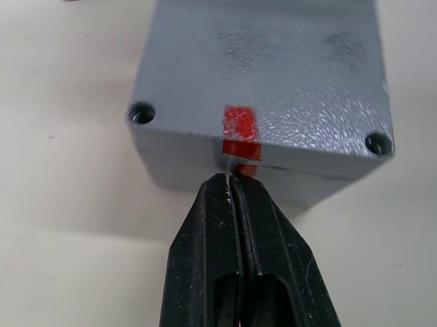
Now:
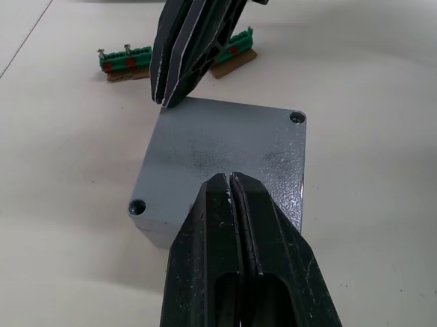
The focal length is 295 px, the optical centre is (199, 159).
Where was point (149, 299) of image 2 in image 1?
[144, 299]
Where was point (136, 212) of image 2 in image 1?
moved
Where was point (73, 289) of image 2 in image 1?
[32, 292]
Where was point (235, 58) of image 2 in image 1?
out of view
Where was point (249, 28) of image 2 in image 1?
out of view
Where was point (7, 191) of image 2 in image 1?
out of view
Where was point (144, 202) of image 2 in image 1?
moved
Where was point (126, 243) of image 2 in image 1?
[105, 224]
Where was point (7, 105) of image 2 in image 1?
out of view
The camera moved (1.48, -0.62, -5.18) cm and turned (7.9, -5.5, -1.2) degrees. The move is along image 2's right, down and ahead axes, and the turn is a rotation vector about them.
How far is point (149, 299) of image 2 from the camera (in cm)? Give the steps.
In image 1: (144, 299)
Lens distortion: small
Corrected for the turn = (144, 299) rotated by (-7.9, 5.5, 1.2) degrees = (166, 349)
Disparity in y = 349 - 299 = 50 px
Pixels from centre = 349 - 159 = 190 px
Depth = (focal length × move down - pixels from centre × move ahead) / disparity = (295 × (-0.62) - 190 × (-5.18)) / 50 = (-182.9 - (-984.2)) / 50 = 801.3 / 50 = 16.0 cm
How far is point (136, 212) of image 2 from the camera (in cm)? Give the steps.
In image 1: it moved, so can't triangulate
Depth by eye ≈ 13.0 cm
